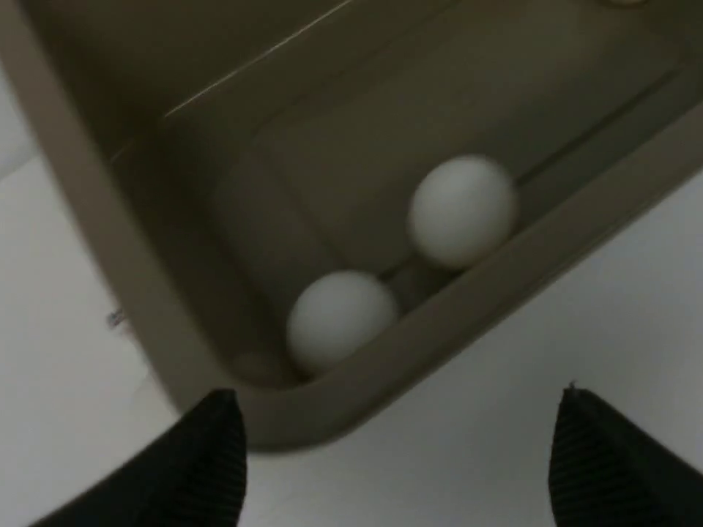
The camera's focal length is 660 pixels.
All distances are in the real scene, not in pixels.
line length point column 420, row 324 to point column 105, row 263 = 81 mm.
distance from camera to point column 10, row 243 = 309 mm.
point column 556, row 398 depth value = 239 mm.
point column 420, row 324 or point column 438, row 249 farther away = Point column 438, row 249.
